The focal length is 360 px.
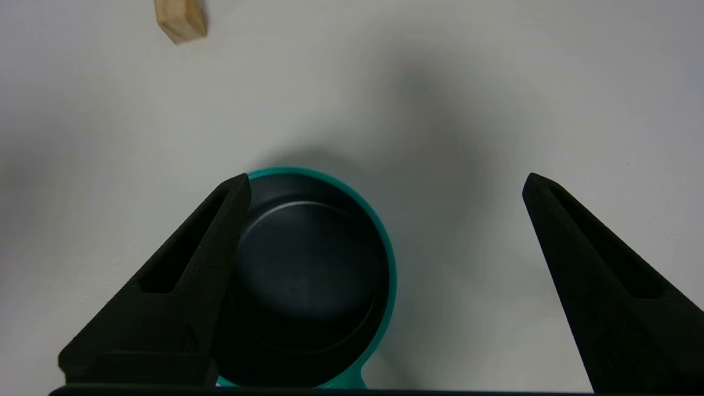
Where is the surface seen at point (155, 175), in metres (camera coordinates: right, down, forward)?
(-0.143, -0.019, 0.255)

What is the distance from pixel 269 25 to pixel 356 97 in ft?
0.310

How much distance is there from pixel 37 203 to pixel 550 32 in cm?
41.3

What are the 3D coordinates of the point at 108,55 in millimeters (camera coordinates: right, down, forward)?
(-190, -114, 274)

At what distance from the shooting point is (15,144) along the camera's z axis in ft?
0.836

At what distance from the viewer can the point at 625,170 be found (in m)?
0.270

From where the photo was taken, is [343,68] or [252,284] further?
[343,68]

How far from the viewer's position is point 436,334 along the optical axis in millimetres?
241

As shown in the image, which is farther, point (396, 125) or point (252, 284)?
point (396, 125)

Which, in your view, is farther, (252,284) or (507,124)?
(507,124)

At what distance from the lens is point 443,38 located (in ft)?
0.960

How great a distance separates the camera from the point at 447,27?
0.295 meters

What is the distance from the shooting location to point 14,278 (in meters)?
0.234

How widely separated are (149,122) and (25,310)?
147 mm

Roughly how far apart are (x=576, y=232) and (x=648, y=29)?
0.313 meters

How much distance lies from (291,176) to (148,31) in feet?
0.625

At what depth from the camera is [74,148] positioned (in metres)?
0.256

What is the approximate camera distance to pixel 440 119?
0.905 feet

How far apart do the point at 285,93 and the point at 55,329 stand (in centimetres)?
22.1

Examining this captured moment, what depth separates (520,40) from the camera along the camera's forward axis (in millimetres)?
295

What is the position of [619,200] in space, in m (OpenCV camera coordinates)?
(0.197, -0.002, 0.265)
